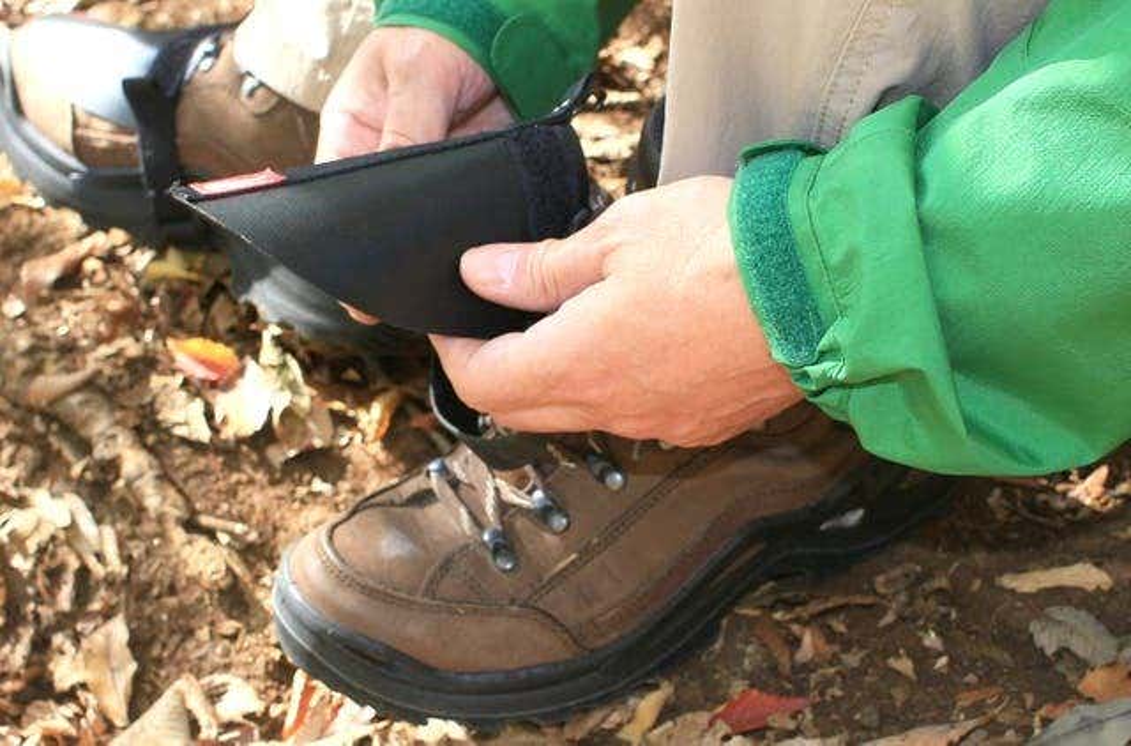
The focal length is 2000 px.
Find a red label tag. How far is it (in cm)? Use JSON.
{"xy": [239, 182], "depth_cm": 70.2}
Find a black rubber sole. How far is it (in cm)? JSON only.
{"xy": [619, 658], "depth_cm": 87.2}
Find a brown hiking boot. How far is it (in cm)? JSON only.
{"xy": [571, 564], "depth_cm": 85.9}
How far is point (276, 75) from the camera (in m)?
0.983
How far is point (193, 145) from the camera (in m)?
1.020
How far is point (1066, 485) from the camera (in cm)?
93.7
